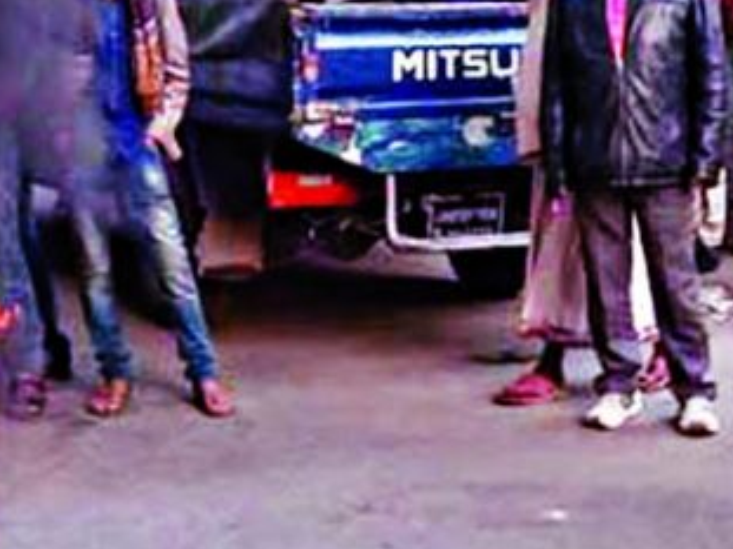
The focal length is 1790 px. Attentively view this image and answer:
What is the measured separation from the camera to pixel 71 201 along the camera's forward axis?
605 cm

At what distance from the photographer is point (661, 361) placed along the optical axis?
20.9ft

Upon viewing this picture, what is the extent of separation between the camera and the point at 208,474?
5292 millimetres

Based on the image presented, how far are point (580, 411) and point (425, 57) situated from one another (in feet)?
5.13

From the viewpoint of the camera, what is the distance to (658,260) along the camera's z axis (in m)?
5.80

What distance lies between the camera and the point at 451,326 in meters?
7.42

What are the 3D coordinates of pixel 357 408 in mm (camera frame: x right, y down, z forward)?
(-33, 454, 6069)

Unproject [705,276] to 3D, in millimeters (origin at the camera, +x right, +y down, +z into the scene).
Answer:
(1595, 10, 8468)

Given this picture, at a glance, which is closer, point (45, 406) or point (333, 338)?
point (45, 406)

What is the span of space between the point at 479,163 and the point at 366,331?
0.93 m

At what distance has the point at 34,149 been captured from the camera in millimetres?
6067

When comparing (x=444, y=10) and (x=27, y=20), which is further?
(x=444, y=10)

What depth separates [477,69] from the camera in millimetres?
6863

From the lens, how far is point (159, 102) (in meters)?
6.04

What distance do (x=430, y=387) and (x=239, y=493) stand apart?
141 cm

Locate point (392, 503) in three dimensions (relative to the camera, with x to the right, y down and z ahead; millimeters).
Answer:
(71, 636, 4992)

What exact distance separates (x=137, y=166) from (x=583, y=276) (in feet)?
5.17

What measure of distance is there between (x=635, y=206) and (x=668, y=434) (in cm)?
74

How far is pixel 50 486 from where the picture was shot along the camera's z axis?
5.18m

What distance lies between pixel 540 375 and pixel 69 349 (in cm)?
175
